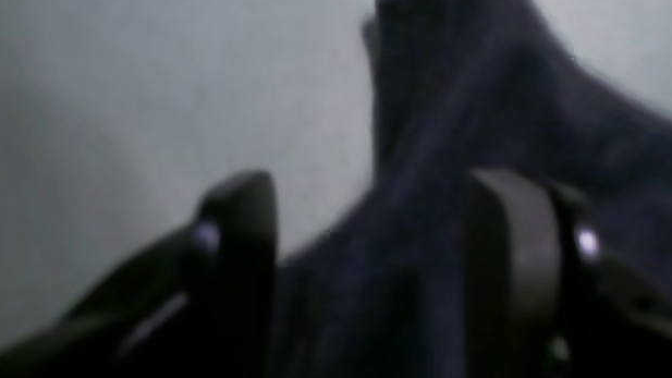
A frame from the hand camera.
Q: Estimate depth: the point at (419, 69). (in meters)
A: Approx. 0.174 m
Q: Find out if the point at (393, 159) is farther than 0.38 m from the camera
Return a boolean.
A: False
Q: Camera distance of the point at (410, 22) in meters?
A: Approx. 0.183 m
